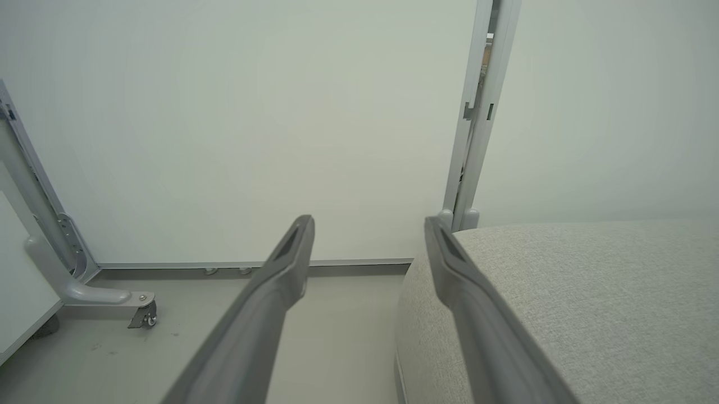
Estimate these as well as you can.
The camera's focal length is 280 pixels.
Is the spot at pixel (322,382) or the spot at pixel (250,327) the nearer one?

The spot at pixel (250,327)

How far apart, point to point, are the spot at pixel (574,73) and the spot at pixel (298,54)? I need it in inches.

22.6 inches

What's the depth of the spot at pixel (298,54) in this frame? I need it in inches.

20.8 inches

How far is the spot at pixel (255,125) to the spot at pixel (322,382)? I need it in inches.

21.6 inches

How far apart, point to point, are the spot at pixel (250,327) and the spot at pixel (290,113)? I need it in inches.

22.4 inches

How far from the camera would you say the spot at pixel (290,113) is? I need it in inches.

22.7 inches

